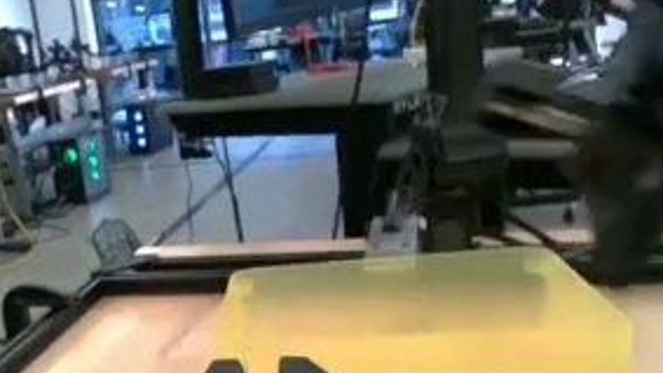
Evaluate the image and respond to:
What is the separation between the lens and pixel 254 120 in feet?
4.33

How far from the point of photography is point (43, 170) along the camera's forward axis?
4.96 metres

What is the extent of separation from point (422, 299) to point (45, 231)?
4.39 meters

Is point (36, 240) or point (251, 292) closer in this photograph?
point (251, 292)

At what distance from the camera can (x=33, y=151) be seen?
4866mm

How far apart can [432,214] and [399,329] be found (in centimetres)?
20.8

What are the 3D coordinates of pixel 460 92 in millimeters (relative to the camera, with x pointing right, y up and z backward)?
(111, 82, -724)

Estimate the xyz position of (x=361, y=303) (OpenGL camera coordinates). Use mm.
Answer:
(22, -92, -604)

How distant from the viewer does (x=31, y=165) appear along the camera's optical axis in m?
4.91

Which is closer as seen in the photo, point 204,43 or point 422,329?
point 422,329

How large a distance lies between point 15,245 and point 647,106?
4446 mm

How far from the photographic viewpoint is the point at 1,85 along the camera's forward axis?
15.590ft

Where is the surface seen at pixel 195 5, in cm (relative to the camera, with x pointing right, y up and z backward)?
(-24.5, 32.1, -136.1)

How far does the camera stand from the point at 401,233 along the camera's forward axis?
824mm

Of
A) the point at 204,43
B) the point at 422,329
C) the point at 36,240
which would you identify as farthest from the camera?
the point at 36,240

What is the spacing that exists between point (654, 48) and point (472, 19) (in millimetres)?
314

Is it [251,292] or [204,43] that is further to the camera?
[204,43]

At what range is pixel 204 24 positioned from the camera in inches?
54.05

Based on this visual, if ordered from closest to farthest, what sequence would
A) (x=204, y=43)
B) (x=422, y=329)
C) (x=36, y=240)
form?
1. (x=422, y=329)
2. (x=204, y=43)
3. (x=36, y=240)

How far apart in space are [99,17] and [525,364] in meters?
5.27

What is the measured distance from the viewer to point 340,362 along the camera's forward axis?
0.51 metres

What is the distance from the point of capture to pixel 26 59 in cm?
499.9

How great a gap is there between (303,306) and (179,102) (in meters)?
0.87
